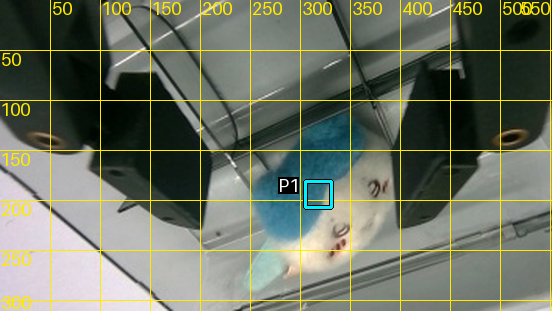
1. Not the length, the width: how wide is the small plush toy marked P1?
Maybe 4.7 centimeters.
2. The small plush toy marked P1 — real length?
Approximately 8.9 centimeters.
